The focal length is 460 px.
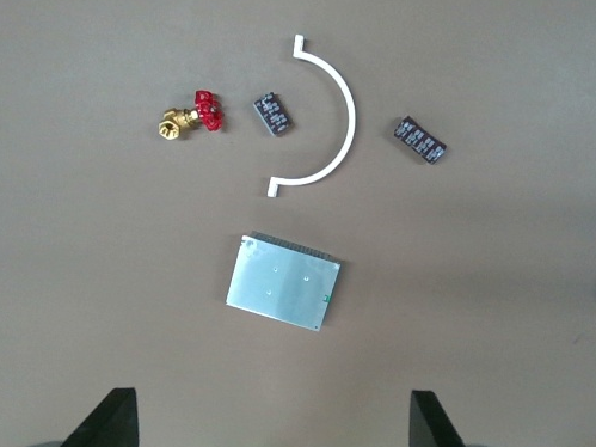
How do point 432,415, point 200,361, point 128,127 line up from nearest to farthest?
point 432,415 → point 128,127 → point 200,361

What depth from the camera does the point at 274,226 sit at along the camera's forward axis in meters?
0.625

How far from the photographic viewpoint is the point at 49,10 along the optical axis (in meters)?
0.594

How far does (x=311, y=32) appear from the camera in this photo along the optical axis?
1.885ft

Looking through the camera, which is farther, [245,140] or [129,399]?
[245,140]

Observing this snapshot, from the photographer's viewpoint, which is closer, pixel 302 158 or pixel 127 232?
pixel 302 158

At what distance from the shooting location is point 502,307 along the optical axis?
2.040 ft

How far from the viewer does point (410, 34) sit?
56.6 centimetres

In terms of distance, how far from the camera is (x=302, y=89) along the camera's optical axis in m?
0.588

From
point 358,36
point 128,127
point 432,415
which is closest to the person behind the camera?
point 432,415

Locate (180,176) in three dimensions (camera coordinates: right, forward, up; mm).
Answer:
(-156, 622, 63)

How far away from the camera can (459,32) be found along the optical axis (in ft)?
1.841

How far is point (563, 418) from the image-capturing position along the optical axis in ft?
2.119

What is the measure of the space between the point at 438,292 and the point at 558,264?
0.160 m

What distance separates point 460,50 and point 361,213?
232mm

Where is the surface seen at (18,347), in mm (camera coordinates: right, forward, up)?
(-423, 691, -187)

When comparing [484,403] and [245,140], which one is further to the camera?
[484,403]

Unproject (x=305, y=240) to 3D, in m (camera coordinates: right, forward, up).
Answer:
(0.010, 0.626, -0.024)

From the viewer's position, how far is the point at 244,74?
0.591 metres

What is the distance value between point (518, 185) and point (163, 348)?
0.540 metres

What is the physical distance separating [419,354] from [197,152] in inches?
16.25

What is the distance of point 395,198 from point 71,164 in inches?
17.28

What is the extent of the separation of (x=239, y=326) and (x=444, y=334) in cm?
28.9
